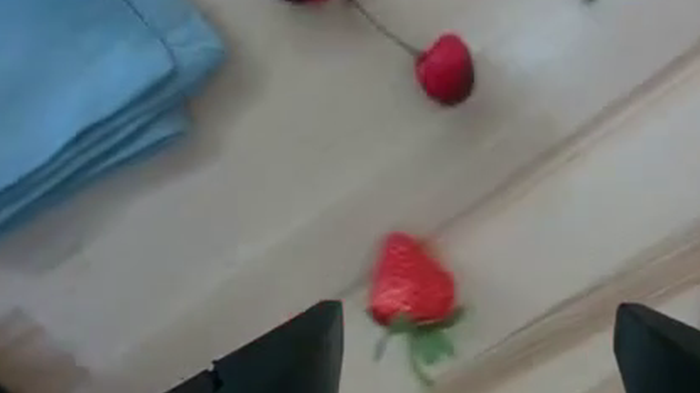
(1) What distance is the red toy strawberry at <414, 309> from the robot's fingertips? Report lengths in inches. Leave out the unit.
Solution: 3.2
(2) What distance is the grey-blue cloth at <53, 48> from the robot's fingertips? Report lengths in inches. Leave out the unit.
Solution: 6.5
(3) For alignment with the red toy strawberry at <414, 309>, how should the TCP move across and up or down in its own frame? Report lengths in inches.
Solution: 0.6 to the left; 1.4 down
